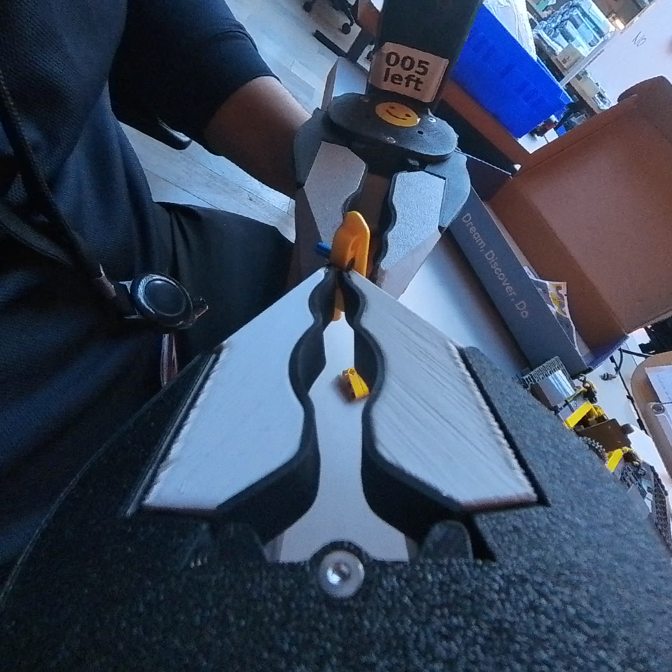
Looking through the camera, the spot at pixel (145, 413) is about 3.2 inches away.
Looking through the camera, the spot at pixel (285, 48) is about 82.4 inches away.
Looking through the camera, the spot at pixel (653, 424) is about 18.2 inches away.
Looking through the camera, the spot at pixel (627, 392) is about 25.5 inches away.
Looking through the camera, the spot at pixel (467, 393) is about 3.3 inches away.
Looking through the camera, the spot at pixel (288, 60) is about 80.6 inches away.
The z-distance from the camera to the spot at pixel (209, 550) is 2.4 inches.
